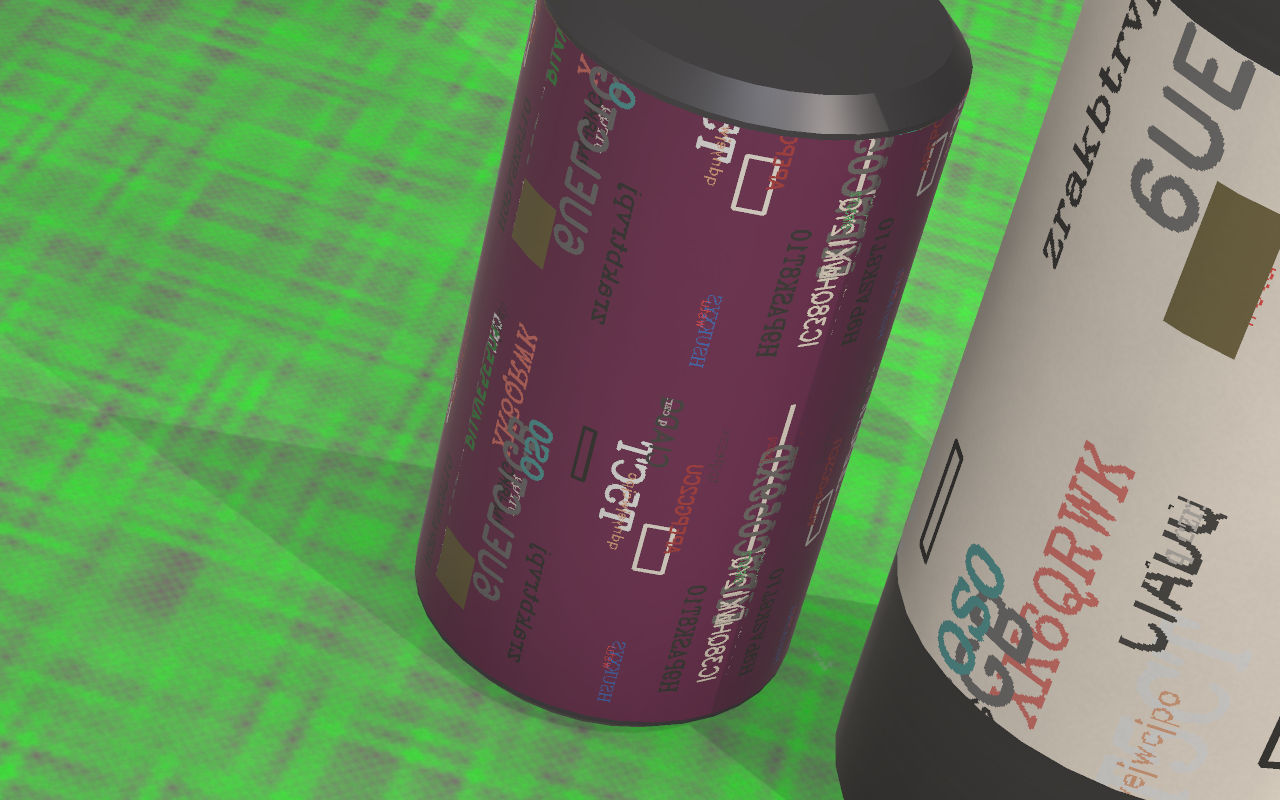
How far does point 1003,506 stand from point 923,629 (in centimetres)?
3.1

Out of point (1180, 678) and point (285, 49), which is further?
point (285, 49)

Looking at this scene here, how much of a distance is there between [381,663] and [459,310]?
10.8cm

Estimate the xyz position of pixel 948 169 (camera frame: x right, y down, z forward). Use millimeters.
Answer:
(70, -53, 641)

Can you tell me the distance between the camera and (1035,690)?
0.416m

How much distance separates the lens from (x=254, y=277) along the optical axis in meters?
0.547

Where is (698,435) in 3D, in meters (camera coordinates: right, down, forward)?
(0.009, 0.005, 0.425)

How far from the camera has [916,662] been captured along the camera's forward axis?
437 millimetres

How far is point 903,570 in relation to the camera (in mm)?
444

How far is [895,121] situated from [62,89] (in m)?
0.245

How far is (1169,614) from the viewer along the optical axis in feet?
1.306

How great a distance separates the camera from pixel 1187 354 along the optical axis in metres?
0.379

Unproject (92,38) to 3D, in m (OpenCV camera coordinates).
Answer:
(-0.118, -0.078, 0.607)

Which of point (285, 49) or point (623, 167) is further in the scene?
point (285, 49)

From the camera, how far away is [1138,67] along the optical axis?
37.4 centimetres

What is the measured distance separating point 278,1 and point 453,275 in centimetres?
10.9

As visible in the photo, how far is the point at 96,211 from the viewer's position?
0.554 m

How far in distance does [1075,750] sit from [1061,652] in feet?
0.054

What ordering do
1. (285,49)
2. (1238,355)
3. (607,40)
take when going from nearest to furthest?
(1238,355) → (607,40) → (285,49)

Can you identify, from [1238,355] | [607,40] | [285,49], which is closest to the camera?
[1238,355]

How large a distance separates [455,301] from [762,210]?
16.3cm

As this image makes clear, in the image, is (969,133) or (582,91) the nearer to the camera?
(582,91)

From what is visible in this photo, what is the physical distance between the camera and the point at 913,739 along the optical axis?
440mm
